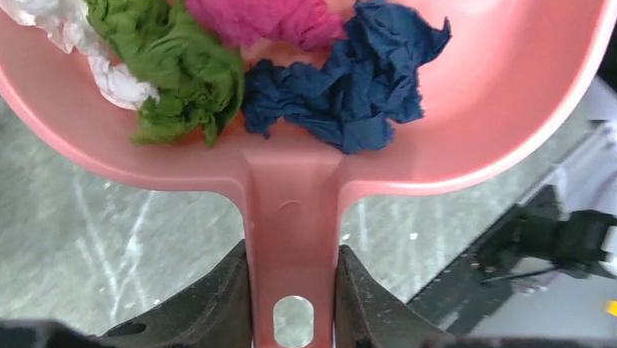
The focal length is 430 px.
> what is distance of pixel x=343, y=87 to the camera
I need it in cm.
12.0
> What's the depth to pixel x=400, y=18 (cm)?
11.5
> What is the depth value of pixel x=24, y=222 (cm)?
35.8
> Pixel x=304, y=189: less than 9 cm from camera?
no
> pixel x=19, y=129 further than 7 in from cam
yes
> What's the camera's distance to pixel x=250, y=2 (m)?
0.111
